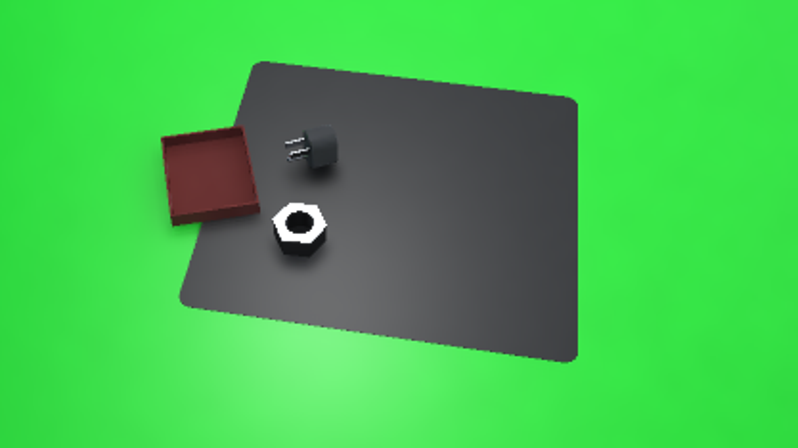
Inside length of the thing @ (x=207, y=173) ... 88 mm
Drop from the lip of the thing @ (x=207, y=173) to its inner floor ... 12 mm
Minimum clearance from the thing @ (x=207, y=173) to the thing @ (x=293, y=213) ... 24 mm
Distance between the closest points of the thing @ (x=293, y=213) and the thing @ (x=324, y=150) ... 49 mm
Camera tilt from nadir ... 38 degrees
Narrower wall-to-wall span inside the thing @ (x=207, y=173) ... 71 mm
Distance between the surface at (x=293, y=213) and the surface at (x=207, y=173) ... 98 mm
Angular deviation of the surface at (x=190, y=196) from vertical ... 90 degrees
